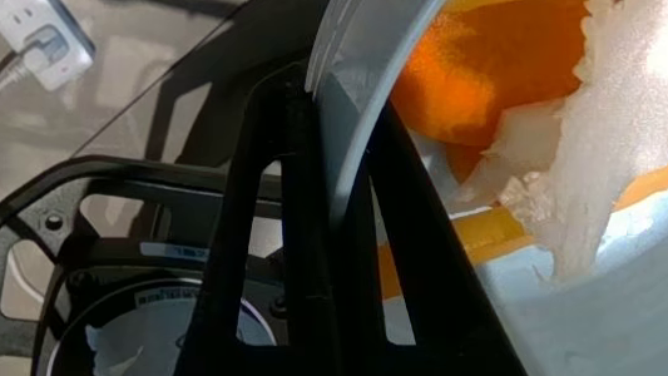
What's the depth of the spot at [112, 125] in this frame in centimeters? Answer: 82.0 cm.
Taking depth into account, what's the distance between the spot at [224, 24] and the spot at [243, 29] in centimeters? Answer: 2.0 cm.
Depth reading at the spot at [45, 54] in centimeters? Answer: 72.5 cm.
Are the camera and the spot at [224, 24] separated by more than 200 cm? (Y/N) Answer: N.
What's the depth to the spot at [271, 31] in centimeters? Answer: 81.1 cm.
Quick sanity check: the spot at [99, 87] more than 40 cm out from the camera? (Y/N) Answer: Y.
